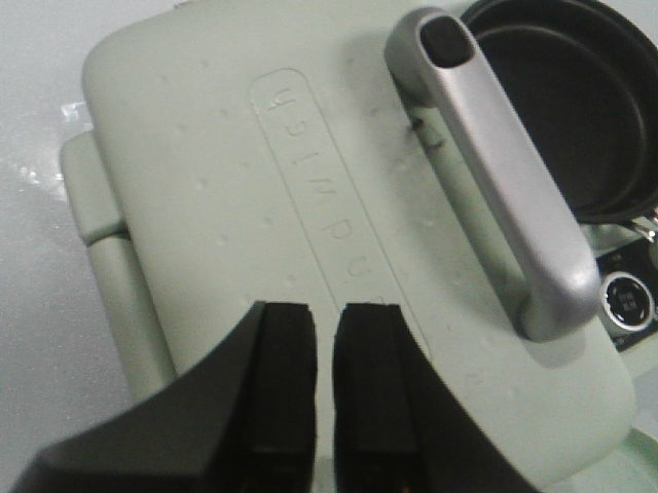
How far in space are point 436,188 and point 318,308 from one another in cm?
7.4

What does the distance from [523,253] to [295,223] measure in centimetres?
9.1

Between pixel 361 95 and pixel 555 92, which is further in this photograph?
pixel 555 92

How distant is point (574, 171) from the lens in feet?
1.045

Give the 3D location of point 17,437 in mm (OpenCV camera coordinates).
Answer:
(-162, 111, 264)

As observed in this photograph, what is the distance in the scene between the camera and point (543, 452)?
202 millimetres

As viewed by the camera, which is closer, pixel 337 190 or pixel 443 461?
pixel 443 461

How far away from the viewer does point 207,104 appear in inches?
8.87

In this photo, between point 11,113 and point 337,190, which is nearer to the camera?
point 337,190

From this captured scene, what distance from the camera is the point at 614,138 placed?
1.097 feet

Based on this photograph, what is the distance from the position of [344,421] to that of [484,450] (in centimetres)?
2.6

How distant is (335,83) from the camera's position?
0.233 m

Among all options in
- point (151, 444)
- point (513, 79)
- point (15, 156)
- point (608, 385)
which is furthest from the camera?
point (513, 79)

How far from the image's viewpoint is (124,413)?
0.073 meters

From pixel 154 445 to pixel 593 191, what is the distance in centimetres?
30.8

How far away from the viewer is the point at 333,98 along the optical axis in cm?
23.1

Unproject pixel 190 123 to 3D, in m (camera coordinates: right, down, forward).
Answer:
(-0.061, -0.044, 0.222)

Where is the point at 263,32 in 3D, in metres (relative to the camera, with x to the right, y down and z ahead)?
(-0.031, -0.090, 0.238)

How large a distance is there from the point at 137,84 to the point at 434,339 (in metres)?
0.169

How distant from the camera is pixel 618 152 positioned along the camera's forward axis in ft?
1.083

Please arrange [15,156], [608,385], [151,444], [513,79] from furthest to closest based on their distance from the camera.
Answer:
1. [513,79]
2. [15,156]
3. [608,385]
4. [151,444]

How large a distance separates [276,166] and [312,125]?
0.084 ft

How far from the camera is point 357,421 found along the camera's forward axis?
76mm
